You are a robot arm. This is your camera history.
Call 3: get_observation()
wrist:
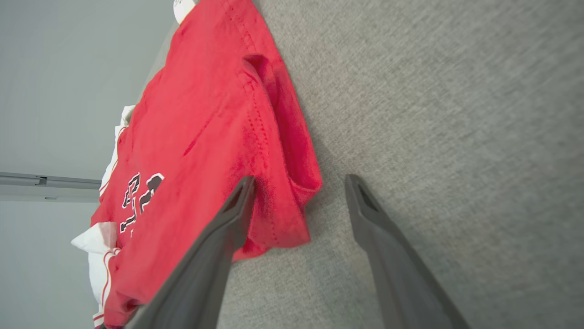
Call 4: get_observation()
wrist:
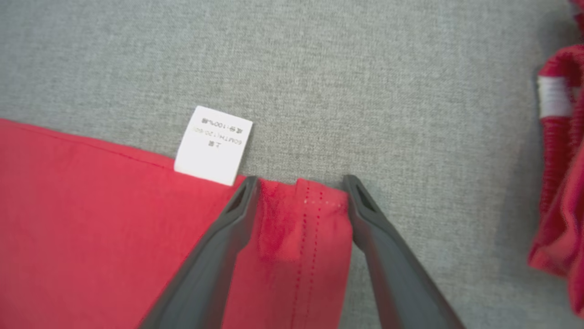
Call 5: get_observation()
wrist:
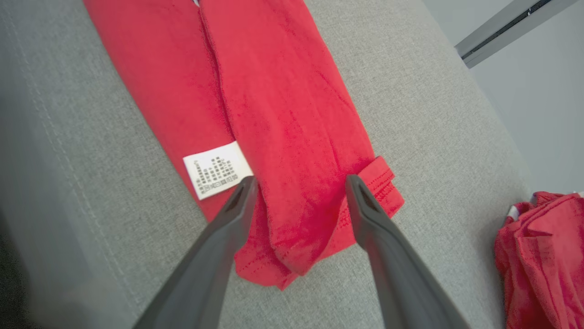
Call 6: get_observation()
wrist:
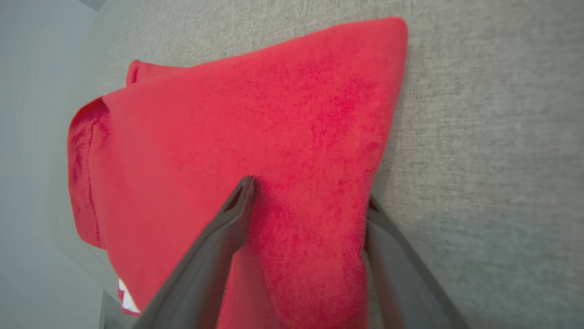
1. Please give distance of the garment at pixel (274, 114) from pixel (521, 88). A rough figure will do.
92mm
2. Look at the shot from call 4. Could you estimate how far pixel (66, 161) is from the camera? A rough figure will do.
107mm
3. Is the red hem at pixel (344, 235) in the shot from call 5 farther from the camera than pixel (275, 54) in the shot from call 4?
Yes
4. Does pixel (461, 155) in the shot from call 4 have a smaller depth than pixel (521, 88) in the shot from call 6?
No
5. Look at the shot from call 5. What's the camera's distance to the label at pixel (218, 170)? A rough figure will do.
126mm
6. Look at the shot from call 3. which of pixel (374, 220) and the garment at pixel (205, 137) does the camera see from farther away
The garment at pixel (205, 137)
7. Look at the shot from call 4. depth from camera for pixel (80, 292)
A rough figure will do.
100mm
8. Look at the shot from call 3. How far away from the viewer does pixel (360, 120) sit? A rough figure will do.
95mm
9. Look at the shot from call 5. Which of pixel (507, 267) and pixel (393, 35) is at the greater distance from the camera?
Pixel (393, 35)
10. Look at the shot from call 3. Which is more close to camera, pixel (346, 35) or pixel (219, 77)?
Pixel (346, 35)
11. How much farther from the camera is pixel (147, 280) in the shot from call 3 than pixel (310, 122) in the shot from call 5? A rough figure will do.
23mm
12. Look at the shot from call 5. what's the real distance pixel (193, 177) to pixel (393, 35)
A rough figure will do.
254mm
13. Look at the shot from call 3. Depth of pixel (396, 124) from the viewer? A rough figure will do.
86mm
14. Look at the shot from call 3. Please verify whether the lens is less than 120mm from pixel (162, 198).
No
